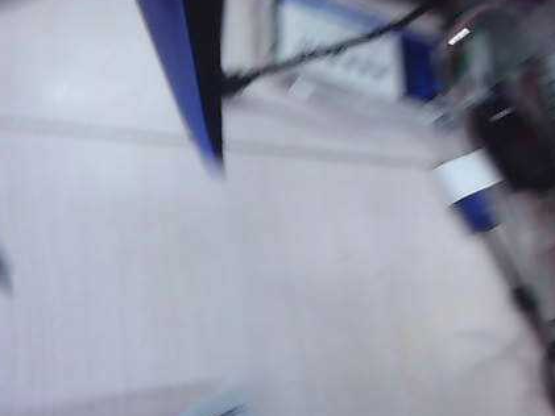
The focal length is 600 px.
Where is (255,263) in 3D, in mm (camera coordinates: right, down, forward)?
(-17, 44, 465)

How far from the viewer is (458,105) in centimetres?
63.9

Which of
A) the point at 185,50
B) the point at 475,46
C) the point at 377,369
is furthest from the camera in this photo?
the point at 475,46

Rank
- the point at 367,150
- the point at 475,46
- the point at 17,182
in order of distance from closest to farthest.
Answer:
the point at 17,182, the point at 367,150, the point at 475,46

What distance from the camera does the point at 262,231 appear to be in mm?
482

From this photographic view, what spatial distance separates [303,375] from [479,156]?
0.309 metres

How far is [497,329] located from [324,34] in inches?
12.57

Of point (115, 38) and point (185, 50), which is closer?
point (185, 50)

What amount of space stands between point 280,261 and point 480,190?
0.775ft

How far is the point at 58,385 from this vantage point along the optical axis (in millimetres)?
369

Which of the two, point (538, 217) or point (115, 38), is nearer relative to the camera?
point (115, 38)

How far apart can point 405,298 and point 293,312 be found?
11.1cm

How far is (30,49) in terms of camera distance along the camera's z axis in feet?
1.516

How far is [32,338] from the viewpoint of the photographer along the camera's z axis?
1.227 feet

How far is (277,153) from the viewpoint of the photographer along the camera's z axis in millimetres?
523

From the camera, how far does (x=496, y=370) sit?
1.711ft

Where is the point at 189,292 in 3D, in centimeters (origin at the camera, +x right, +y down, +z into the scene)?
(-6.4, 6.2, 43.2)

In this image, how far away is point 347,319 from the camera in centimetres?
47.9

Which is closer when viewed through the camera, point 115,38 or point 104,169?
point 104,169

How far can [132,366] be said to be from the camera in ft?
1.287

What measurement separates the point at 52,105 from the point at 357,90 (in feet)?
0.904

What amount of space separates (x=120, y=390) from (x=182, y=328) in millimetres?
59

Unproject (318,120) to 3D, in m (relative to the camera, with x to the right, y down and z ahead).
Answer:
(0.038, -0.082, 0.560)
